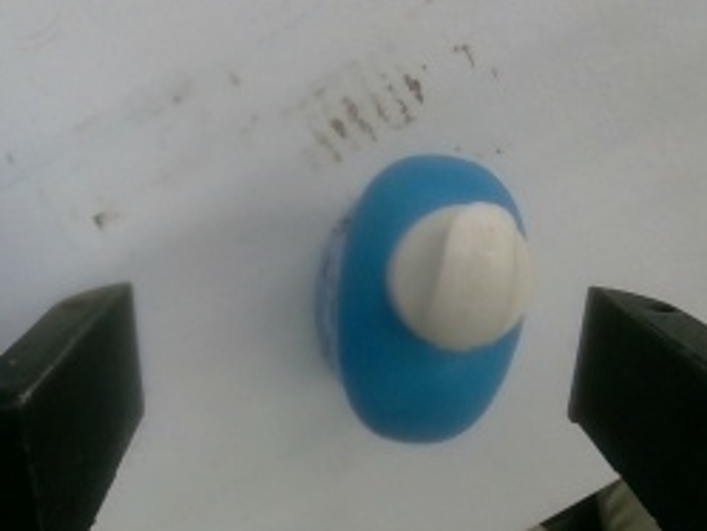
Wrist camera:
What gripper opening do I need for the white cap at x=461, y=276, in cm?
Probably around 3.0 cm.
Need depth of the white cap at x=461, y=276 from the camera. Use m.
Somewhere near 0.131 m.
